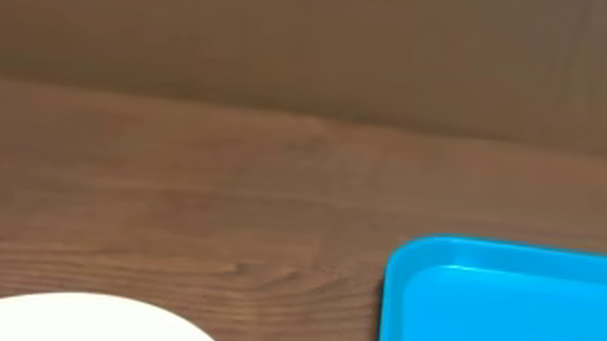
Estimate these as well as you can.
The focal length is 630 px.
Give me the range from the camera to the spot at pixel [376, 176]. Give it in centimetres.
Roughly 51.9 centimetres.

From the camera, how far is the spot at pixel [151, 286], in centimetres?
38.2 centimetres from the camera.

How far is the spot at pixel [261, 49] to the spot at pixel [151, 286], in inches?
About 11.6 inches, straight-line.

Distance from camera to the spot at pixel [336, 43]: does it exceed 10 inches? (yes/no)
Yes.

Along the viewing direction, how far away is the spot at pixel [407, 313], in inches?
It's roughly 14.2 inches from the lens.

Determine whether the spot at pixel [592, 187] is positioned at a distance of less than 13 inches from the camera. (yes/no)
No.

